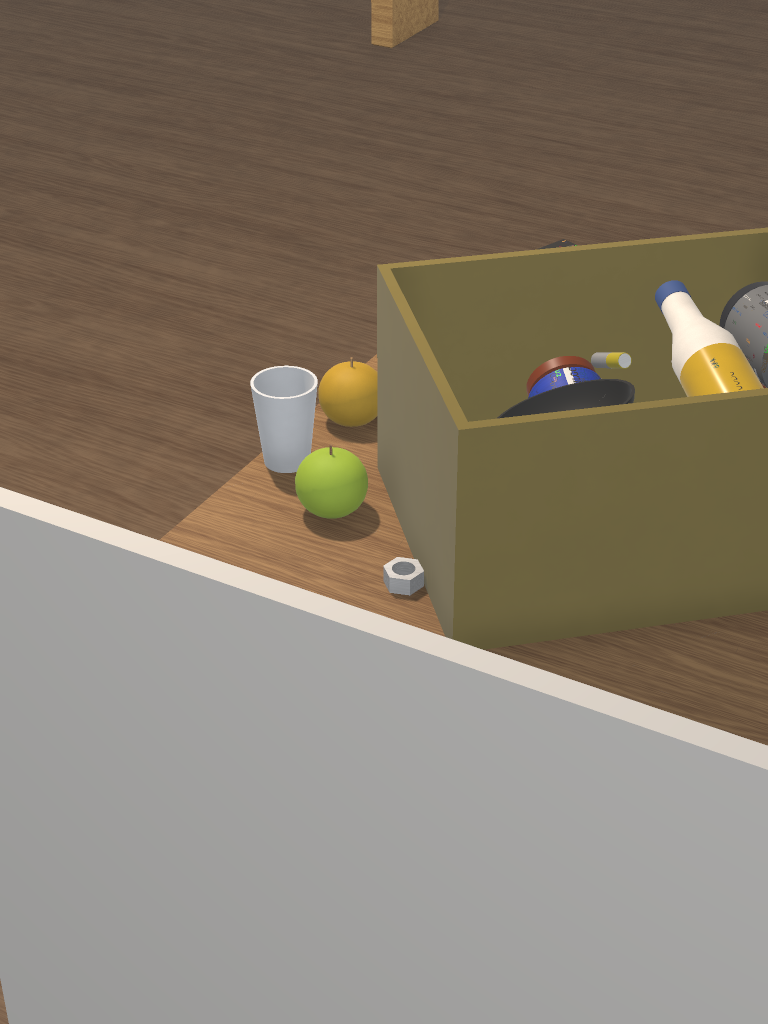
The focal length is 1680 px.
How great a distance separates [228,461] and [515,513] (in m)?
1.52

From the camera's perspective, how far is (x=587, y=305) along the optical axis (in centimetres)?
159.4

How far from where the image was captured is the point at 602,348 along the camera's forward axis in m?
1.62

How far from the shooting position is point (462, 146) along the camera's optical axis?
13.115 ft

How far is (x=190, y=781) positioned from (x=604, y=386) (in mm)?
506

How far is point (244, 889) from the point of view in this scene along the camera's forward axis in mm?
1282

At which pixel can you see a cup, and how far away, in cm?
(285, 415), 160.4 cm

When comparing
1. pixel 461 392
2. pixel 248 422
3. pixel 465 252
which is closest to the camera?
pixel 461 392

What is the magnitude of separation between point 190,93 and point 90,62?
377 mm

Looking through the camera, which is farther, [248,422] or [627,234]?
[627,234]

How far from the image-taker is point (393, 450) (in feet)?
5.13

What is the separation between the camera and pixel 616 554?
1392mm

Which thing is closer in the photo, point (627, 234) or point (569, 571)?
point (569, 571)

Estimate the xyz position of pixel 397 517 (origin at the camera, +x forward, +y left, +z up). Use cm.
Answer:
(158.4, -1.3, -0.5)

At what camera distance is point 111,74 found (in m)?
4.42

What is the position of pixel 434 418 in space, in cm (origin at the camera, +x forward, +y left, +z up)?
(137.1, -4.1, 7.6)

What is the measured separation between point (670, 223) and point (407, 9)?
135.3 centimetres

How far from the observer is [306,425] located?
1.62 meters
